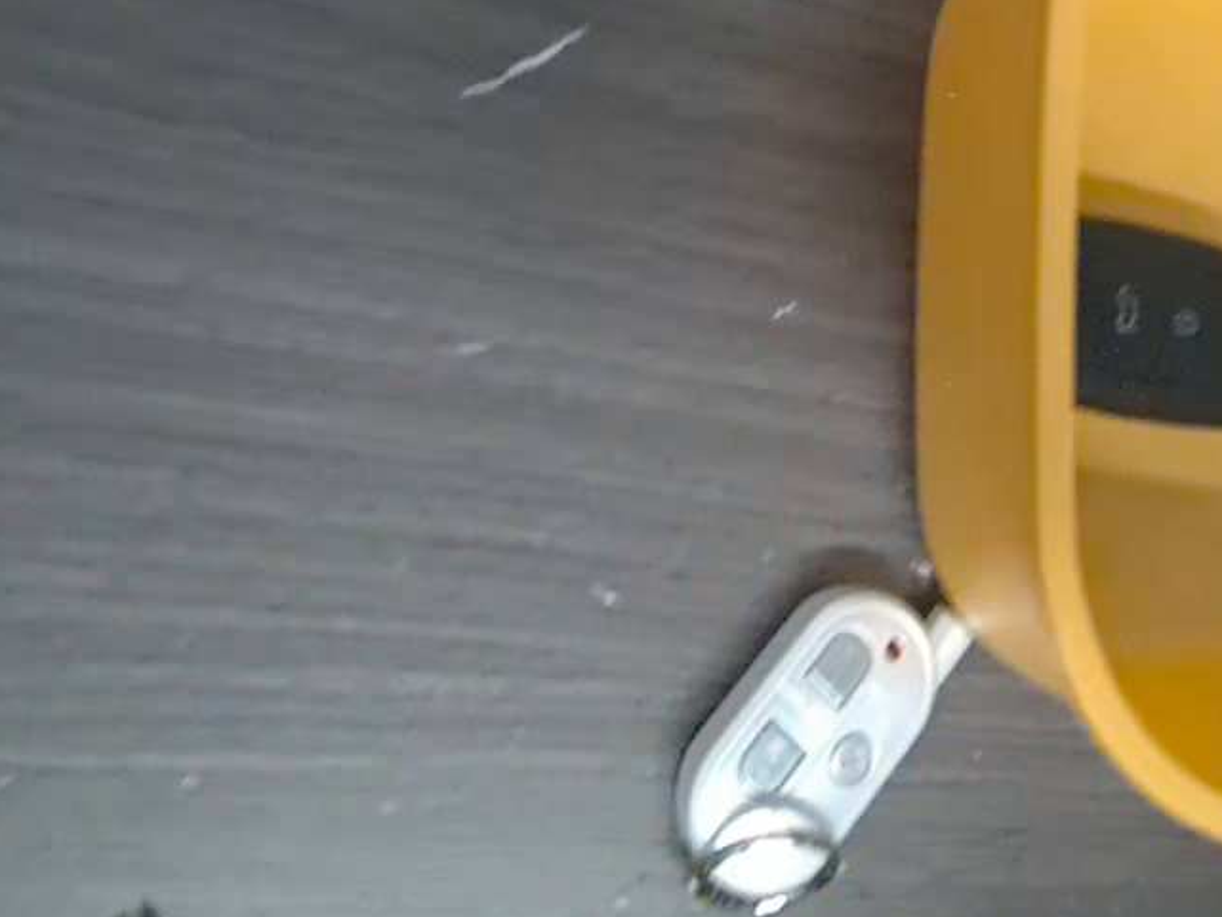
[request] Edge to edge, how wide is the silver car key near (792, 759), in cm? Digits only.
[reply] 3.2
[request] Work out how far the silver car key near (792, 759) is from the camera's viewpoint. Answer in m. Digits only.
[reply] 0.218
